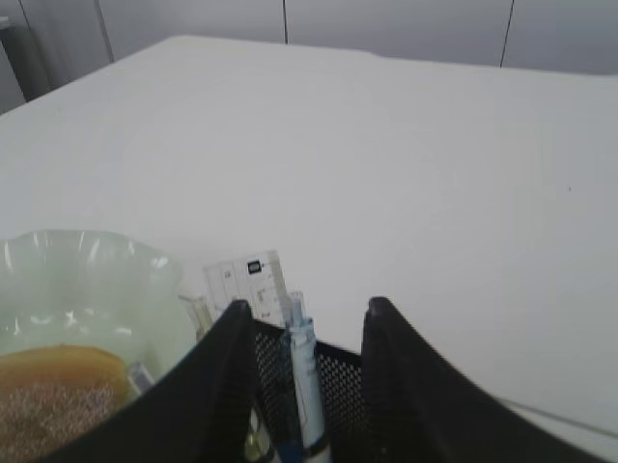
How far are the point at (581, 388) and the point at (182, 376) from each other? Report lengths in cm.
28.0 cm
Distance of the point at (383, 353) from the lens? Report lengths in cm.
9.5 cm
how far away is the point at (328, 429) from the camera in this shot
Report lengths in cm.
20.7 cm
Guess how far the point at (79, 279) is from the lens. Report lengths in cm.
34.8 cm
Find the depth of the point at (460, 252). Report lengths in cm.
38.5 cm
